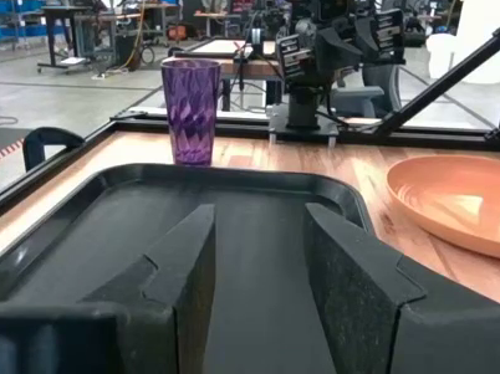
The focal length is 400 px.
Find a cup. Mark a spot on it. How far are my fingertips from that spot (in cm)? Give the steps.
Where the fingertips would meet: pixel (265, 224), depth ~ 11.0 cm
Cup: pixel (190, 76), depth ~ 55.9 cm
Forward = object depth - fingertip depth = 55.9 - 11.0 = 44.9 cm
Right of the fingertips ~ -6.2 cm
Down from the fingertips ~ -12.7 cm
Distance = sqrt(forward**2 + right**2 + down**2) = sqrt(44.9**2 + (-6.2)**2 + (-12.7)**2) = 47.1 cm
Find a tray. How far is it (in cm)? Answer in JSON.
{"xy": [132, 201], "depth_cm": 51.6}
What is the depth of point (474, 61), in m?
0.672
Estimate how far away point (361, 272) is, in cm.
7.1
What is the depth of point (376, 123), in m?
0.765
